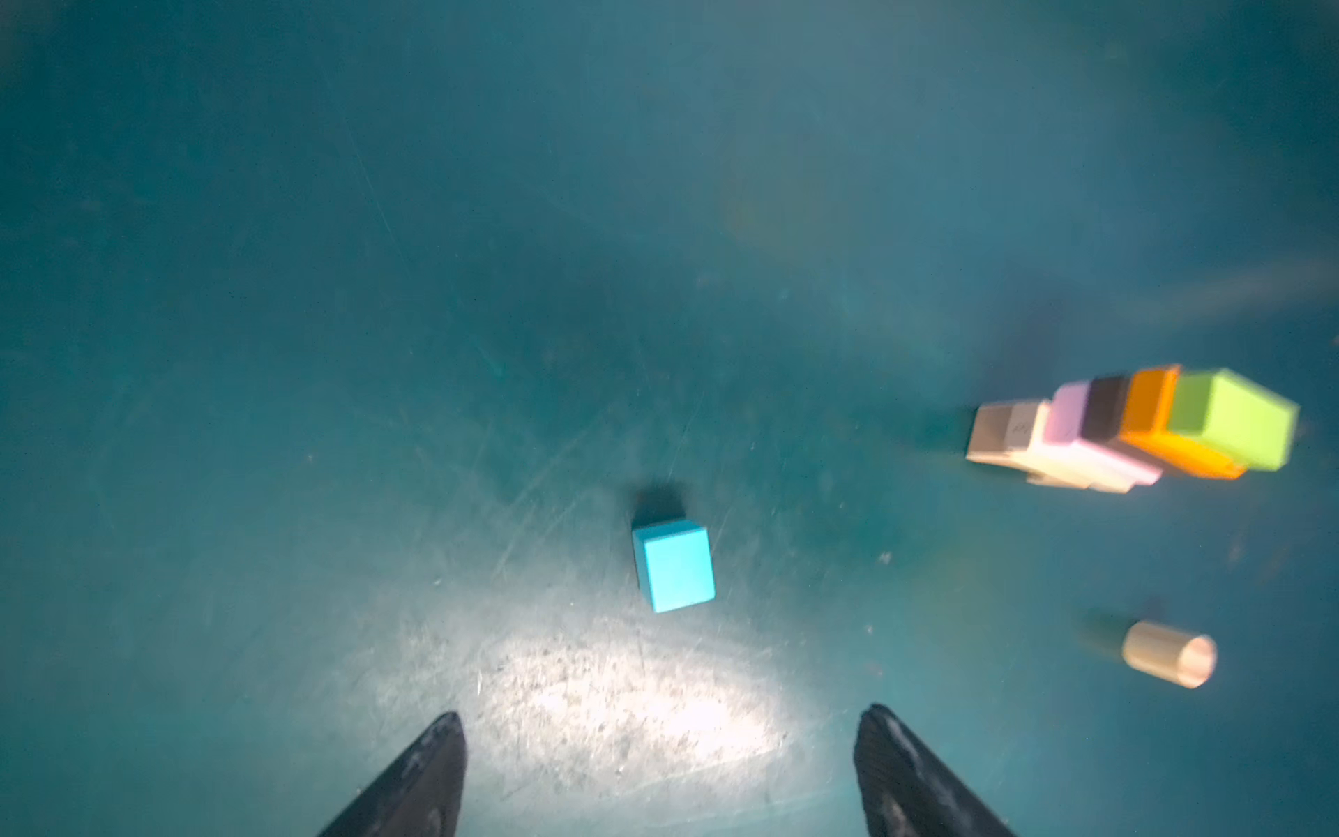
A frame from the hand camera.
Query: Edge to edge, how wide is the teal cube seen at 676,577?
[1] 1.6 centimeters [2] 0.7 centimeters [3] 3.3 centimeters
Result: [3]
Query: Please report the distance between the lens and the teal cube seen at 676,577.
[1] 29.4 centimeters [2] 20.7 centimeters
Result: [2]
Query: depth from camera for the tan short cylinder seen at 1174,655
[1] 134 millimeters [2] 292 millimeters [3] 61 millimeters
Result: [2]
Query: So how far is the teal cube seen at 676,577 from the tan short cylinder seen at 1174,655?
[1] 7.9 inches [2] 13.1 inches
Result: [2]
